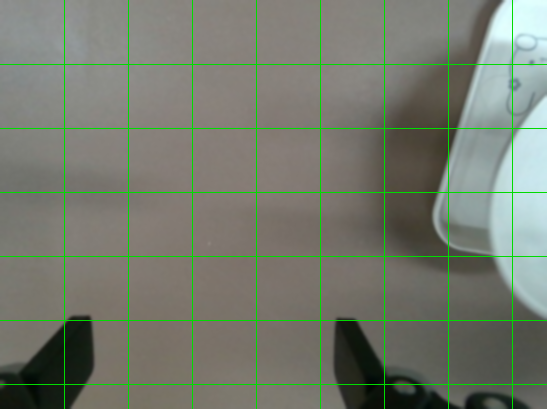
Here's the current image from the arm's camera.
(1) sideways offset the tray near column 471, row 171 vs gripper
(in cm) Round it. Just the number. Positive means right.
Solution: +21
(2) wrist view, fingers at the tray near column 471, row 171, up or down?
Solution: up
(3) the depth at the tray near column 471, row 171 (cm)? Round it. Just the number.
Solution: 36
